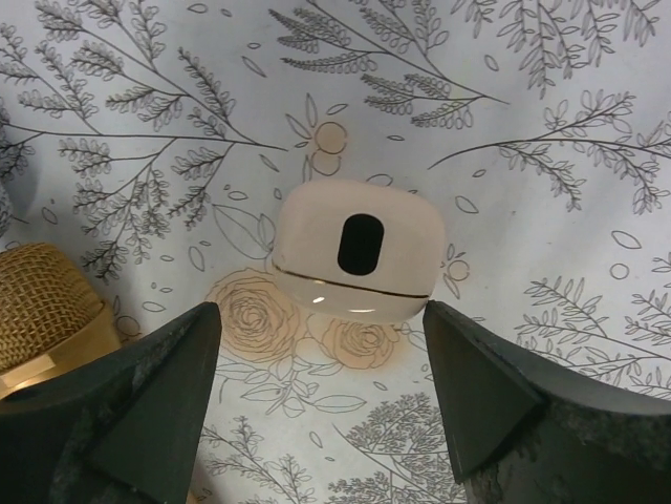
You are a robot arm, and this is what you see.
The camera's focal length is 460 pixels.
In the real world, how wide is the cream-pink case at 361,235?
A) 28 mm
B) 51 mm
B)
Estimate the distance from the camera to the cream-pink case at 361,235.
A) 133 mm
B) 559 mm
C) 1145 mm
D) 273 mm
A)
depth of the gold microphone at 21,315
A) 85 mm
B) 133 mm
B)
